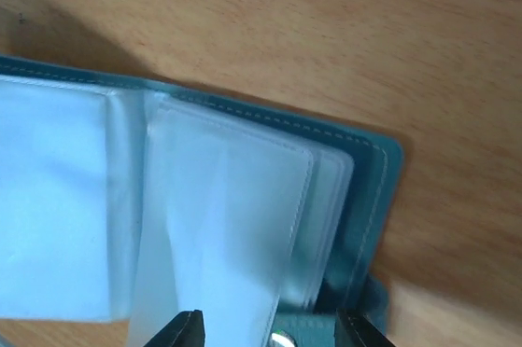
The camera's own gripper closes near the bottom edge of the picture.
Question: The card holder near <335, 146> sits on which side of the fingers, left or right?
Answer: right

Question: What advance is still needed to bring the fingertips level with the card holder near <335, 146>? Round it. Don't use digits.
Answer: two centimetres

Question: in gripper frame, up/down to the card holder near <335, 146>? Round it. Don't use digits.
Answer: up by four centimetres

